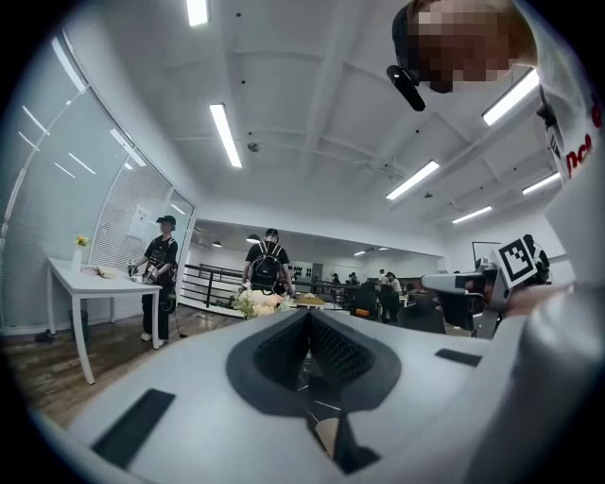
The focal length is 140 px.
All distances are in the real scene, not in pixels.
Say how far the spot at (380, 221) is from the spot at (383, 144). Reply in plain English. Roughly 2.11 m in a straight line.
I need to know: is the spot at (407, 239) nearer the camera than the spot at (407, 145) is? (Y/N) N
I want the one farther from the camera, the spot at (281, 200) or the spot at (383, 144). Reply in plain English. The spot at (281, 200) is further.
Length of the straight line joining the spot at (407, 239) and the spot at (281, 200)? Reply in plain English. It comes to 3.89 m.
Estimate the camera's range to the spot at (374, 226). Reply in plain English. About 3.73 m from the camera.
